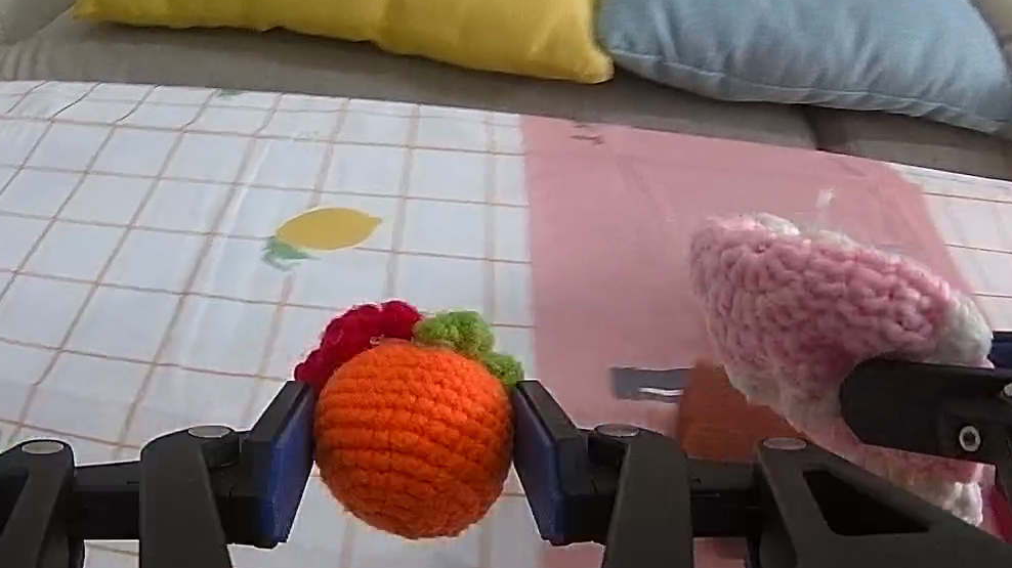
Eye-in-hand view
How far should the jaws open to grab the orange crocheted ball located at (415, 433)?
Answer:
3.6 centimeters
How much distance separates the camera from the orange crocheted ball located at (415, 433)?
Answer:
12.7 centimeters
